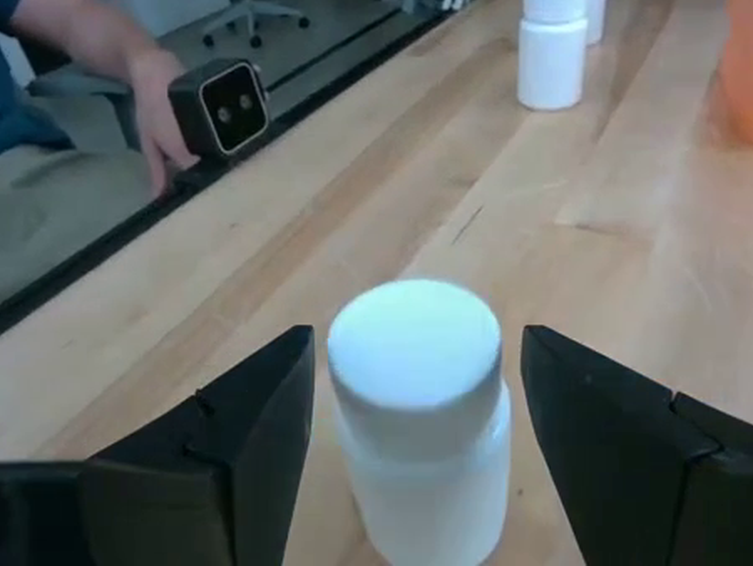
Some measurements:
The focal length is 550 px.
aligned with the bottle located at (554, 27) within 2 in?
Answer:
No.
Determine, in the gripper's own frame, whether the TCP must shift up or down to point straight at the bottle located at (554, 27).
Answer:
Up.
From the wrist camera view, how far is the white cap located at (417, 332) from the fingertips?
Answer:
0.5 cm.
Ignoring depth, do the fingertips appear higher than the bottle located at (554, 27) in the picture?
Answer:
No.
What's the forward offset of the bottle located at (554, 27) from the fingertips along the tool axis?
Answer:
23.9 cm.
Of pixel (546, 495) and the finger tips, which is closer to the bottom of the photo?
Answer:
Pixel (546, 495).
